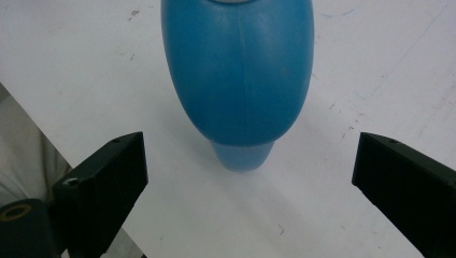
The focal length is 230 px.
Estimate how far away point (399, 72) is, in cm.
23.8
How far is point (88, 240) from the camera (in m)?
0.06
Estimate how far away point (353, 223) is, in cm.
20.6
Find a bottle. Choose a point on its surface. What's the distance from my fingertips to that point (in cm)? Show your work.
Where the fingertips would meet: at (246, 142), depth ≈ 11.2 cm
Bottle: at (240, 81), depth ≈ 7.1 cm
Ahead = object depth − fingertip depth = 7.1 − 11.2 = -4.1 cm
Right of the fingertips ≈ -0.5 cm
Down from the fingertips ≈ -2.1 cm
Distance = √(ahead² + right² + down²) = √((-4.1)² + (-0.5)² + (-2.1)²) = 4.6 cm
